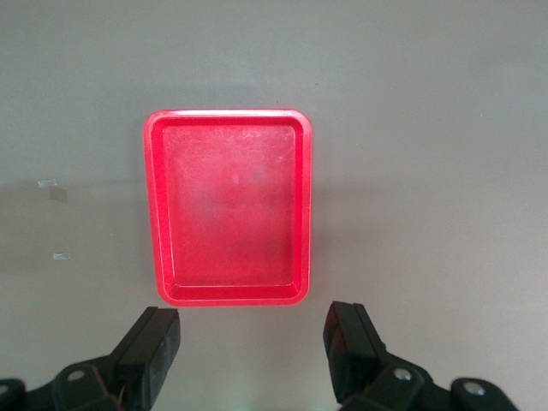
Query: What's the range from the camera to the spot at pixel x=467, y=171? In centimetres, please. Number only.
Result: 56.5
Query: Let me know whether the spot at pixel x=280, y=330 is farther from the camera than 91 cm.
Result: No
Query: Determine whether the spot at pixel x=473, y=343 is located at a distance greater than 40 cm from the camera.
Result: Yes
